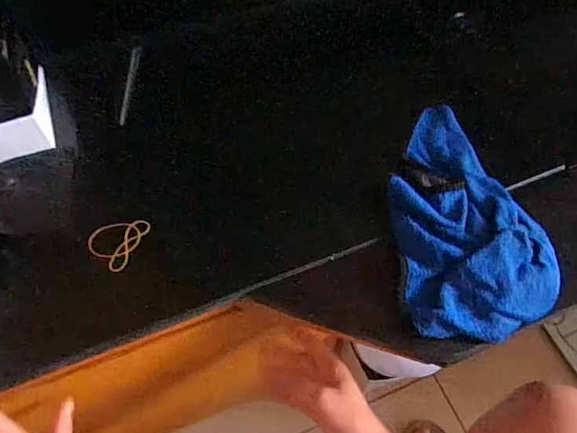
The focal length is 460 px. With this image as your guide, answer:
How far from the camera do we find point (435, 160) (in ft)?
1.647

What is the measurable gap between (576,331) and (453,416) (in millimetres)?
317

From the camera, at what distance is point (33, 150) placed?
51.6 centimetres

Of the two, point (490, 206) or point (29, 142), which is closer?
point (490, 206)

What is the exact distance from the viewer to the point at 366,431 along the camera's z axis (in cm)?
41.7

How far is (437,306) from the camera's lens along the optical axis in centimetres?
40.7

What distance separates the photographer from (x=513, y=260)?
418mm

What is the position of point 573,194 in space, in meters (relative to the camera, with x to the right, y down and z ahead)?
(0.628, -0.048, 0.996)

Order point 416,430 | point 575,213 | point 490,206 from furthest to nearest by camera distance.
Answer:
point 575,213 > point 416,430 > point 490,206

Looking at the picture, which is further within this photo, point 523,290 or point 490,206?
point 490,206

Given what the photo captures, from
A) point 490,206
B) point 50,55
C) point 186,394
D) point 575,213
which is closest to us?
point 490,206

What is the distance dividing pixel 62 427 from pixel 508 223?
0.460 metres

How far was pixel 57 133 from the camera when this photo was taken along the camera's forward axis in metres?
0.542

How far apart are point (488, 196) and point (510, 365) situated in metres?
0.611

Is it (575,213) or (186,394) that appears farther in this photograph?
(575,213)

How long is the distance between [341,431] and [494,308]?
0.588 feet

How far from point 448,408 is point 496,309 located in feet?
1.943

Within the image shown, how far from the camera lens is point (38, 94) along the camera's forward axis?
1.643ft

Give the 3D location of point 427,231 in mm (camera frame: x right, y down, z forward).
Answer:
(136, 15, 444)

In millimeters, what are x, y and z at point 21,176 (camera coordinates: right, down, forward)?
(-304, -45, 521)

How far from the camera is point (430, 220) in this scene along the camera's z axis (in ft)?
1.481

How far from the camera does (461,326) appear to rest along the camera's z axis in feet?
1.304

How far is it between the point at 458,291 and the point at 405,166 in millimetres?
156
